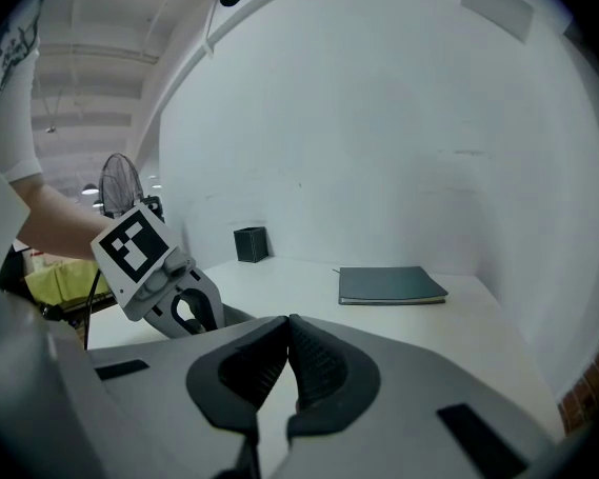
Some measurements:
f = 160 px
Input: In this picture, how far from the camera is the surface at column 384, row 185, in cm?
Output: 39.7cm, roughly.
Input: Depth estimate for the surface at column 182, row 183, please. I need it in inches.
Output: Its depth is about 37.9in.
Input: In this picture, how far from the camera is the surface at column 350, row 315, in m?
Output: 0.279m.
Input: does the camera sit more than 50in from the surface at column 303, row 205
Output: No
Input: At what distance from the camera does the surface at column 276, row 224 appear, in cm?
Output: It's roughly 60.8cm from the lens.
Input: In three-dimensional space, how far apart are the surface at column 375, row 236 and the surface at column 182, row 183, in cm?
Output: That's roughly 127.0cm.
